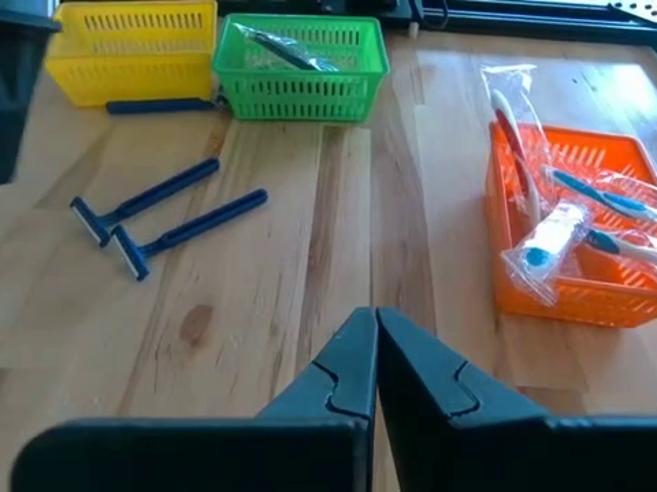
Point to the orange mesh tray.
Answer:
(576, 286)

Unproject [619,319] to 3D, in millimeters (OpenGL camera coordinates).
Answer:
(181, -46, -270)

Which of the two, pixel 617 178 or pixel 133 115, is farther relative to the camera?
pixel 133 115

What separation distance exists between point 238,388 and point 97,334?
97mm

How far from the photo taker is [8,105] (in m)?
0.204

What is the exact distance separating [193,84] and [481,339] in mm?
335

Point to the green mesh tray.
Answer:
[300, 62]

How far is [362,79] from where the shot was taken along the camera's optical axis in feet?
1.263

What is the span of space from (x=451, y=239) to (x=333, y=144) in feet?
0.474

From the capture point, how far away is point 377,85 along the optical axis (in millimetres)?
390

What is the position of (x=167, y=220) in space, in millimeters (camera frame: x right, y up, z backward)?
(-122, 19, -339)

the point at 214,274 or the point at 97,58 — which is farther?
the point at 97,58

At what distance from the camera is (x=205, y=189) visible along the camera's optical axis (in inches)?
14.28

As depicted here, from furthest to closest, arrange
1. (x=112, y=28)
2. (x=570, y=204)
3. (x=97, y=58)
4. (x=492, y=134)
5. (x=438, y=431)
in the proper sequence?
(x=112, y=28) → (x=97, y=58) → (x=492, y=134) → (x=570, y=204) → (x=438, y=431)

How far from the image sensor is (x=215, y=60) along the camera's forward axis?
0.378 metres

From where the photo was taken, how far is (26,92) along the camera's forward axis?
210 millimetres

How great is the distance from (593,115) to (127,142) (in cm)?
46.2

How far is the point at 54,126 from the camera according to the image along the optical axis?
0.409m

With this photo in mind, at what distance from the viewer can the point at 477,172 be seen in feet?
1.270
